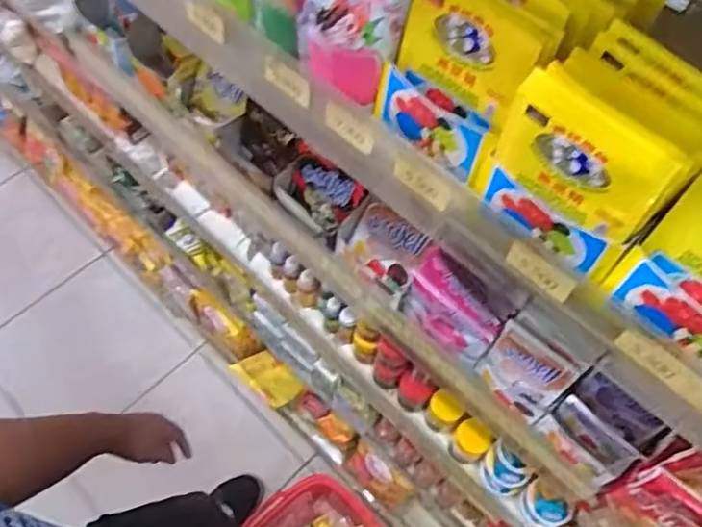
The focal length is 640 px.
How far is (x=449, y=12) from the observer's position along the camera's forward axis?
43.1cm

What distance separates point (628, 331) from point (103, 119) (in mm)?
1014

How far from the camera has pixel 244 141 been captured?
2.644 ft

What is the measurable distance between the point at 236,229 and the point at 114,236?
0.711 m

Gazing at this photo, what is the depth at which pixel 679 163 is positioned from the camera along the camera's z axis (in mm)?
353

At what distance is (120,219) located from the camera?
5.261 ft

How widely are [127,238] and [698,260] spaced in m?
1.439

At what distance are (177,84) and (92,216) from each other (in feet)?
3.096

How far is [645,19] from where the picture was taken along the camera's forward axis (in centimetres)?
46.5

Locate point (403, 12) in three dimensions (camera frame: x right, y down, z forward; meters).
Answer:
(0.037, -0.179, 0.455)

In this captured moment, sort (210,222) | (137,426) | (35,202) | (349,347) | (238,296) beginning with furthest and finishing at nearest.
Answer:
(35,202), (238,296), (210,222), (349,347), (137,426)

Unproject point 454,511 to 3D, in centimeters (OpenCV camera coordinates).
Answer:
(17.6, 42.2, 109.2)

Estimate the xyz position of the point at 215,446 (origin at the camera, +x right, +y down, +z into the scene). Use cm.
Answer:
(-35.7, 48.5, 169.4)

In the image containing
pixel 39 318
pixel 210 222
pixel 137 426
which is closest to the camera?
pixel 137 426

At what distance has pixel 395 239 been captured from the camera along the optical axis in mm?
710

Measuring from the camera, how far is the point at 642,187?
358mm

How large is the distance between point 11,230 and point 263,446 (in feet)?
3.545

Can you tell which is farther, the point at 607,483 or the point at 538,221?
the point at 607,483

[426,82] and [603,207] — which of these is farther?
[426,82]

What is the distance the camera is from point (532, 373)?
0.616 metres

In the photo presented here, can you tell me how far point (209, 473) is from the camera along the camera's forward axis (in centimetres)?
167.1

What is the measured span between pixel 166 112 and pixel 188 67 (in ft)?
0.299

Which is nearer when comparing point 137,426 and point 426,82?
point 426,82
